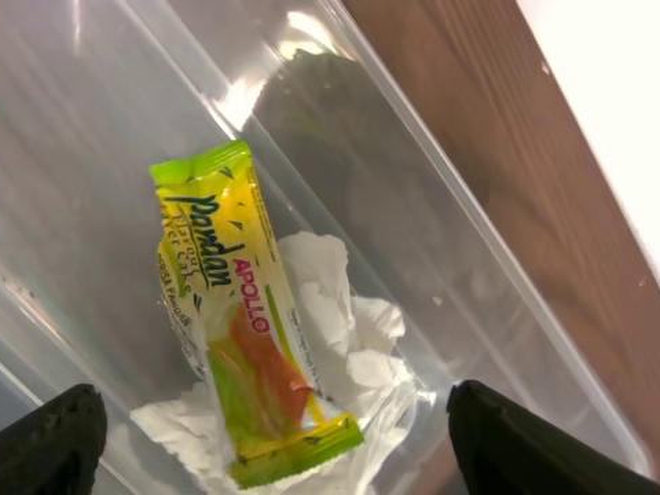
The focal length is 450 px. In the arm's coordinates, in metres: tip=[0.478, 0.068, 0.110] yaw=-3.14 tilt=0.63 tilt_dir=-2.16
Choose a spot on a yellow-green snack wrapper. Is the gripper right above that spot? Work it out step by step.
Yellow-green snack wrapper: pixel (228, 296)
Spot straight below the gripper: (194, 350)
Error right in the image ≈ 0.012 m
Error up in the image ≈ 0.020 m
Image right, in the arm's axes = (cos(yaw), sin(yaw)) = (cos(-3.14), sin(-3.14)) = (-1.000, -0.002)
Image up, in the arm's axes = (-sin(yaw), cos(yaw)) = (0.002, -1.000)
Move = error right × image right + error up × image up = 0.012 × (-1.000, -0.002) + 0.020 × (0.002, -1.000) = (-0.012, -0.020) m
Goal = tip + move = (0.478, 0.068) + (-0.012, -0.020) = (0.466, 0.048) m
Distance to move = √((-0.012)² + (-0.020)²) = 0.023 m
Lined up (within 0.02 m)? 0.023 ≥ 0.02, so no
